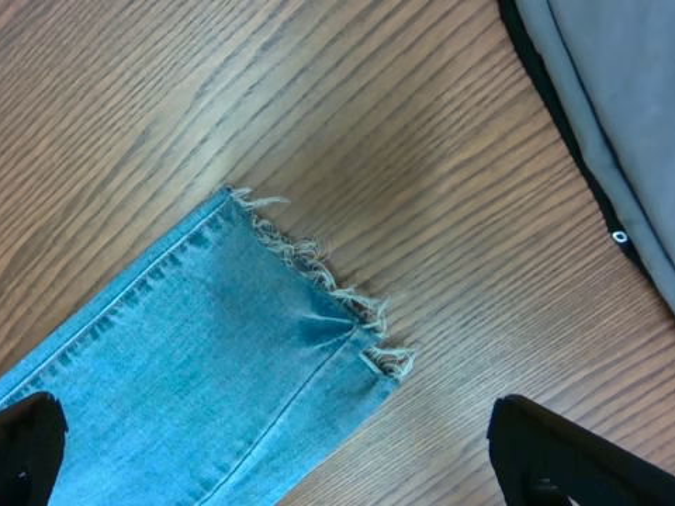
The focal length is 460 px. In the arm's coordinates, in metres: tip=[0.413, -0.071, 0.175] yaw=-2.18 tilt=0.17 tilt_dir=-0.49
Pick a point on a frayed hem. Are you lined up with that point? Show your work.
Frayed hem: pixel (303, 255)
Going straight down, the gripper lands at: (283, 230)
Error right in the picture ≈ 0.013 m
Error up in the picture ≈ -0.014 m
Picture right, in the arm's axes = (cos(yaw), sin(yaw)) = (cos(-2.18), sin(-2.18)) = (-0.572, -0.820)
Picture up, in the arm's axes = (-sin(yaw), cos(yaw)) = (0.820, -0.572)
Move = error right × picture right + error up × picture up = 0.013 × (-0.572, -0.820) + (-0.014) × (0.820, -0.572) = (-0.019, -0.003) m
Goal = tip + move = (0.413, -0.071) + (-0.019, -0.003) = (0.394, -0.074) m
Distance to move = √((-0.019)² + (-0.003)²) = 0.019 m
Lined up (within 0.02 m)? 0.019 < 0.02, so yes
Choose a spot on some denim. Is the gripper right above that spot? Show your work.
Denim: pixel (213, 377)
Going straight down, the gripper lands at: (283, 230)
Error right in the picture ≈ -0.044 m
Error up in the picture ≈ -0.096 m
Picture right, in the arm's axes = (cos(yaw), sin(yaw)) = (cos(-2.18), sin(-2.18)) = (-0.572, -0.820)
Picture up, in the arm's axes = (-sin(yaw), cos(yaw)) = (0.820, -0.572)
Move = error right × picture right + error up × picture up = -0.044 × (-0.572, -0.820) + (-0.096) × (0.820, -0.572) = (-0.054, 0.091) m
Goal = tip + move = (0.413, -0.071) + (-0.054, 0.091) = (0.359, 0.020) m
Distance to move = √((-0.054)² + 0.091²) = 0.106 m
Lined up (within 0.02 m)? 0.106 ≥ 0.02, so no
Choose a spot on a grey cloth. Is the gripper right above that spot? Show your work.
Grey cloth: pixel (634, 54)
Going straight down, the gripper lands at: (283, 230)
Error right in the picture ≈ 0.177 m
Error up in the picture ≈ 0.097 m
Picture right, in the arm's axes = (cos(yaw), sin(yaw)) = (cos(-2.18), sin(-2.18)) = (-0.572, -0.820)
Picture up, in the arm's axes = (-sin(yaw), cos(yaw)) = (0.820, -0.572)
Move = error right × picture right + error up × picture up = 0.177 × (-0.572, -0.820) + 0.097 × (0.820, -0.572) = (-0.022, -0.201) m
Goal = tip + move = (0.413, -0.071) + (-0.022, -0.201) = (0.391, -0.272) m
Distance to move = √((-0.022)² + (-0.201)²) = 0.202 m
Lined up (within 0.02 m)? 0.202 ≥ 0.02, so no
